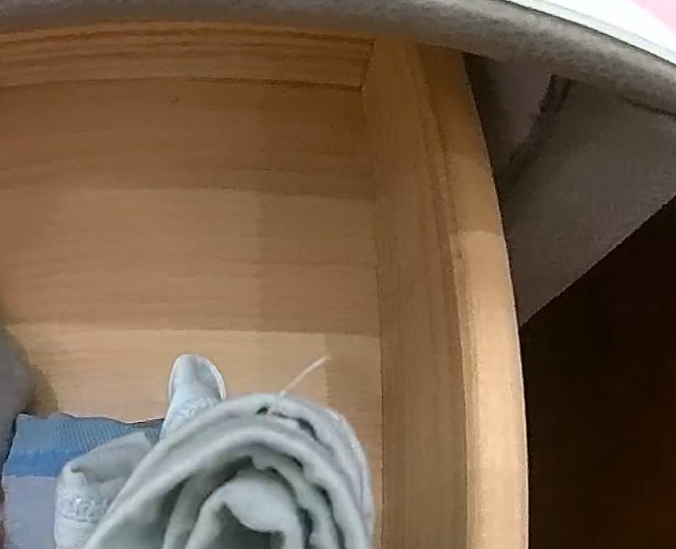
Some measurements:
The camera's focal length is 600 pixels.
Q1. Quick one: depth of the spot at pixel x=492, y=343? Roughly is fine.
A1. Roughly 6 in

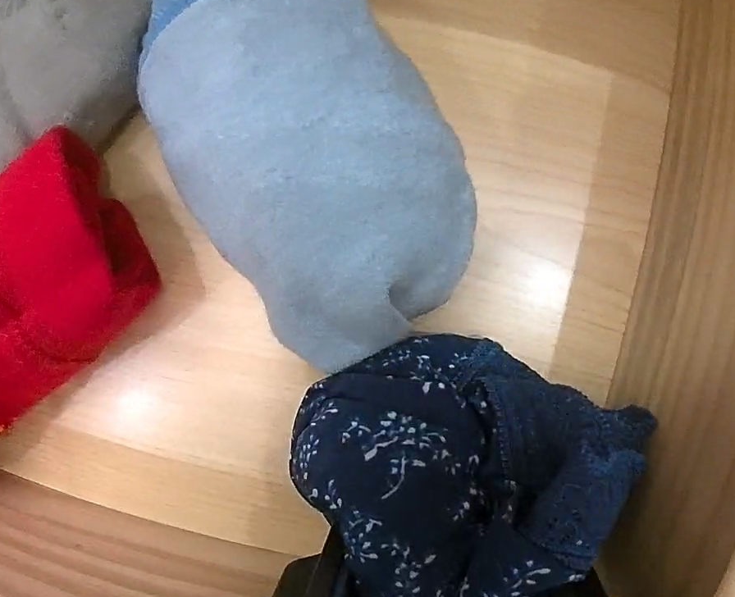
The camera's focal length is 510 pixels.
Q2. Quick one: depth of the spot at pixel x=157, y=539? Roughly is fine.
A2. Roughly 5 in

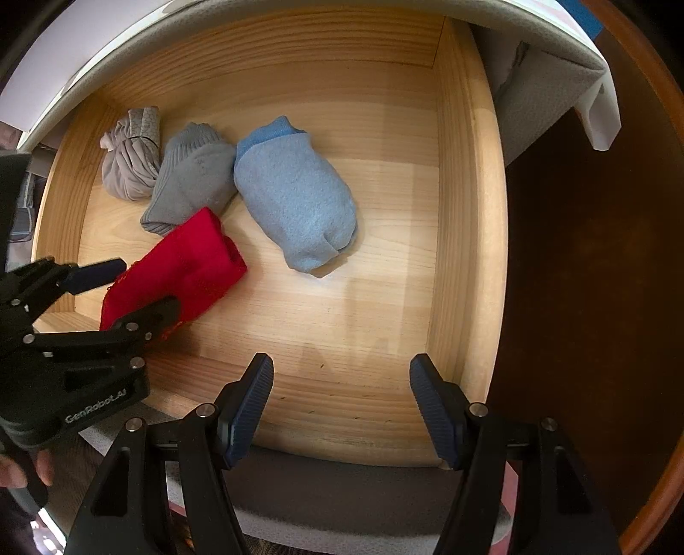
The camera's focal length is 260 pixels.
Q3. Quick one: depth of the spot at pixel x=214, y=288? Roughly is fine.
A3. Roughly 6 in

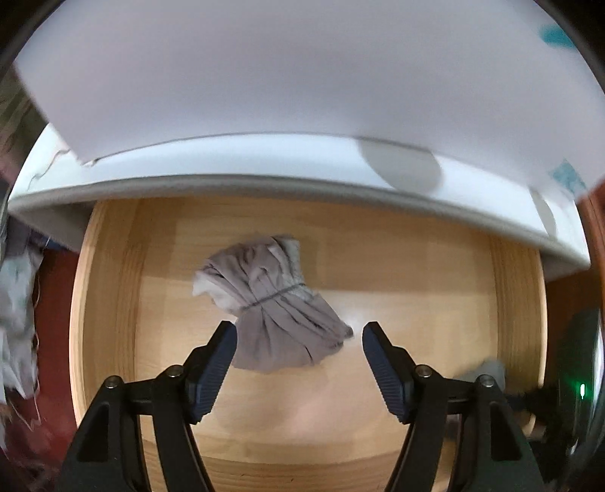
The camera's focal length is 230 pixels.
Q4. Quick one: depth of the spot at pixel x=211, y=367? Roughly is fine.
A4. Roughly 3 in

